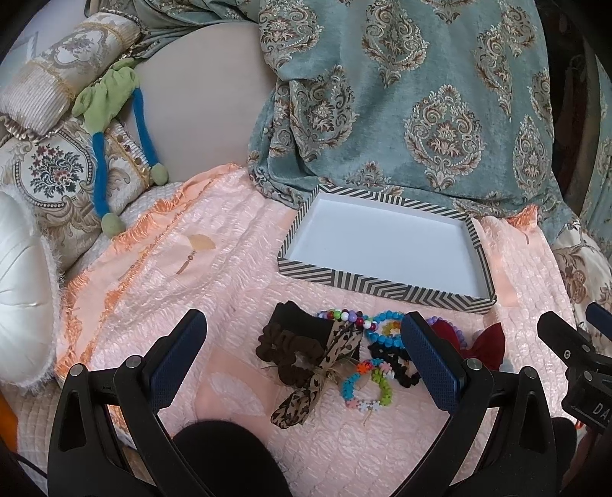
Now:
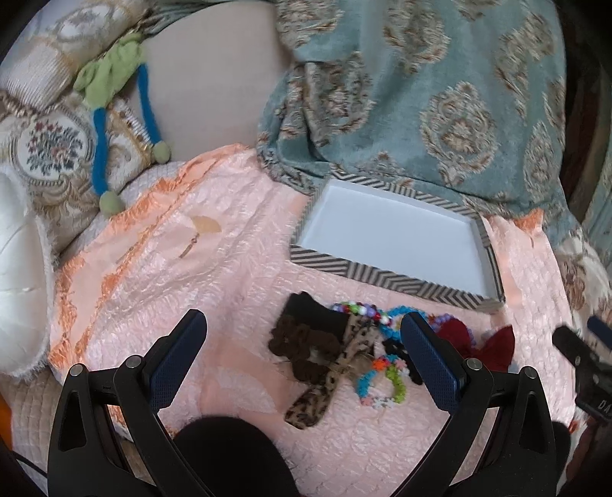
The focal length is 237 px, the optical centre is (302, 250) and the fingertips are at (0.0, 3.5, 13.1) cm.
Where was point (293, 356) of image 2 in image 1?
[279, 362]
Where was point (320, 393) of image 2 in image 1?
[303, 395]
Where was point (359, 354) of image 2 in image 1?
[342, 358]
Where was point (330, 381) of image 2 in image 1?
[314, 384]
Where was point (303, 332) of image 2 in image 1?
[286, 337]
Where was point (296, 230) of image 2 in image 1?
[283, 244]
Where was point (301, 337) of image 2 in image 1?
[284, 342]
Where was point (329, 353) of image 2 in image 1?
[312, 358]
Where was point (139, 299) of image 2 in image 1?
[139, 313]
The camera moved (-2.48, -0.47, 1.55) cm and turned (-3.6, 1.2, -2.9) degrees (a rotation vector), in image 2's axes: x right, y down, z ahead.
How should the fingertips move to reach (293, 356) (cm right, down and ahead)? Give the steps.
Same point in image 1: (279, 362)
Lens distortion: too large to triangulate
Depth by eye: about 21.4 cm
Right of the camera: about -1.0 cm
Down from the camera: about 10.3 cm
From the fingertips = (right, down, depth) - fingertips = (-1.0, 10.3, 21.4) - (0.0, 3.5, 13.1) = (-1.0, 6.8, 8.3) cm
Between the fingers? no
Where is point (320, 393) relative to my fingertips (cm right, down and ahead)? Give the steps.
Same point in image 1: (303, 395)
Lens distortion: too large to triangulate
Depth by eye: about 17.8 cm
Right of the camera: about 1.5 cm
Down from the camera: about 12.5 cm
From the fingertips = (right, down, depth) - fingertips = (1.5, 12.5, 17.8) - (0.0, 3.5, 13.1) = (1.5, 9.0, 4.7) cm
Between the fingers? no
